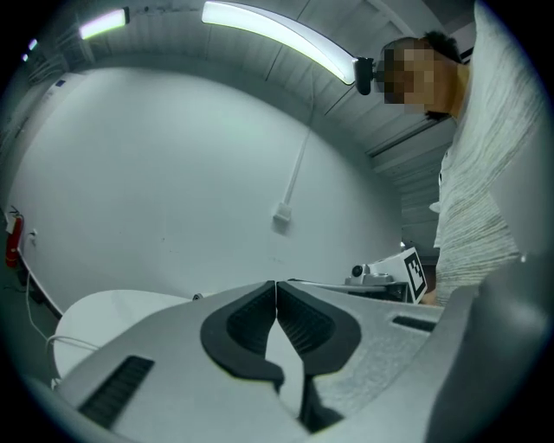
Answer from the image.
Which is the more faraway one, pixel (378, 179) or pixel (201, 181)?
1. pixel (378, 179)
2. pixel (201, 181)
Answer: 1
Out of pixel (365, 243) and pixel (385, 207), which one is the farther away?
1. pixel (385, 207)
2. pixel (365, 243)
Answer: 1
Where along the depth axis is pixel (388, 227), counting from the camera?
1. 1.36 metres
2. 2.86 metres
3. 6.03 metres
Answer: 1
